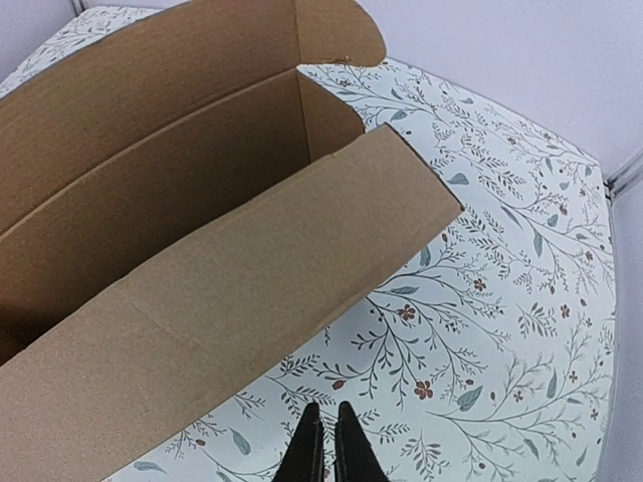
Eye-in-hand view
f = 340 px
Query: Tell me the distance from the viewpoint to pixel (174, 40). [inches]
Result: Depth: 5.4in.
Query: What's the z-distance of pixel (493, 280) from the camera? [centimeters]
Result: About 33.9cm from the camera.
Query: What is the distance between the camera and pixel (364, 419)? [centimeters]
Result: It's roughly 26.9cm from the lens.
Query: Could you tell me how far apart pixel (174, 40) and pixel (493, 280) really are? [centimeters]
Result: About 35.7cm, straight-line.
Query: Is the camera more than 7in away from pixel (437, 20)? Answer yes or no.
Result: yes
